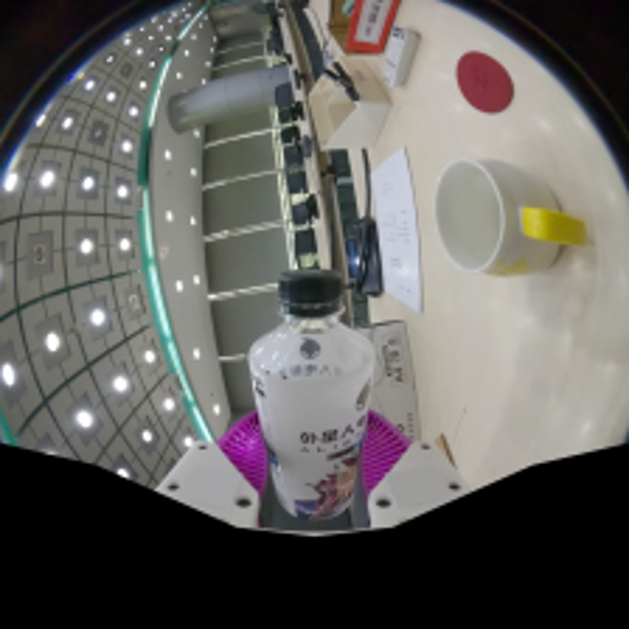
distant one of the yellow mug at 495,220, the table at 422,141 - the table
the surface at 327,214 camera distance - 1.7 m
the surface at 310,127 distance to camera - 1.5 m
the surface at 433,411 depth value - 0.4 m
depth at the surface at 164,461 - 2.2 m
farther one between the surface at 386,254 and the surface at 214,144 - the surface at 214,144
